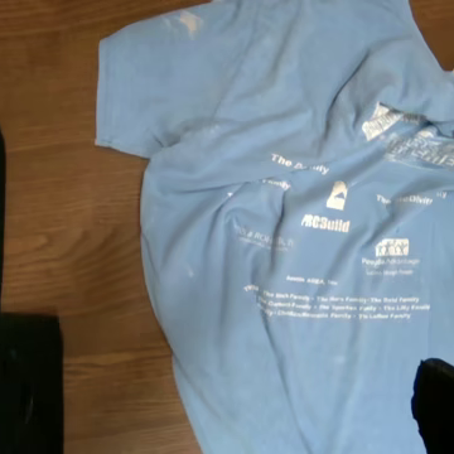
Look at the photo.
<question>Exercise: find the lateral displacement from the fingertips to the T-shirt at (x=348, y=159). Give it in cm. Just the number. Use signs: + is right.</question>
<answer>13.6</answer>
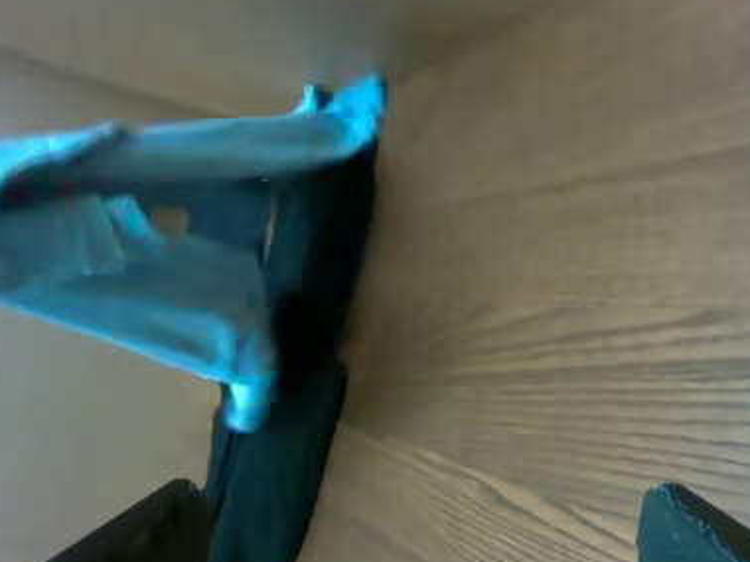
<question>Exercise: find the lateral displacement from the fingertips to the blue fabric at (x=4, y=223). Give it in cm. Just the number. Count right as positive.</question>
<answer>-22.4</answer>
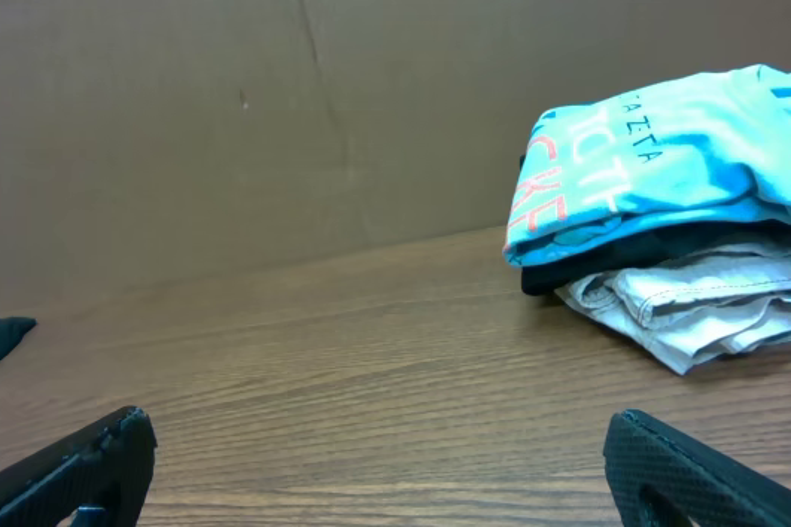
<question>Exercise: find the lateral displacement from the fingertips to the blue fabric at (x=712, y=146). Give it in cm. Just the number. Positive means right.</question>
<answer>21.6</answer>
